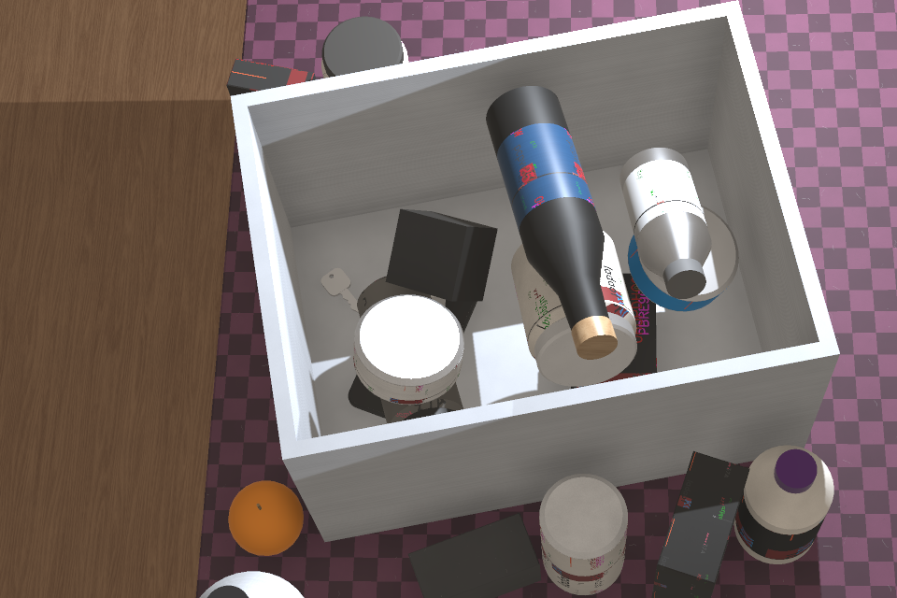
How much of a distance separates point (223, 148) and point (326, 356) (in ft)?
3.10

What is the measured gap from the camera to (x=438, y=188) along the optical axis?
1504 millimetres

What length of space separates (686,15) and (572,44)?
0.300ft

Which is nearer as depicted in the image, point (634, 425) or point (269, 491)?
point (634, 425)

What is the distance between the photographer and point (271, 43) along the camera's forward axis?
160.4 centimetres

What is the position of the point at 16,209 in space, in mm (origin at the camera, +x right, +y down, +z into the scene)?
(-590, -122, 2344)

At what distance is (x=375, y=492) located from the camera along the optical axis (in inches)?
51.78

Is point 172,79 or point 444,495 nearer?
point 444,495

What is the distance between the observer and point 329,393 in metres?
1.46

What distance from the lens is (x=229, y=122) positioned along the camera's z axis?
2.38 meters

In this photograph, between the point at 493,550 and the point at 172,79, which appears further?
the point at 172,79

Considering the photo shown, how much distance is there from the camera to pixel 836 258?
4.851 ft

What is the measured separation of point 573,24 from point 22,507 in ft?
3.34

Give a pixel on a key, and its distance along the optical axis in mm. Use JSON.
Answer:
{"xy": [339, 286], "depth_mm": 1495}

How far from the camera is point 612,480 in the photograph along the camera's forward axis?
4.576ft

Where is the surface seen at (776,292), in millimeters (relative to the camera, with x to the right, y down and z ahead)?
(255, -5, 1336)

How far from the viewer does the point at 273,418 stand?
1457 millimetres

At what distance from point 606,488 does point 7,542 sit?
1114 mm
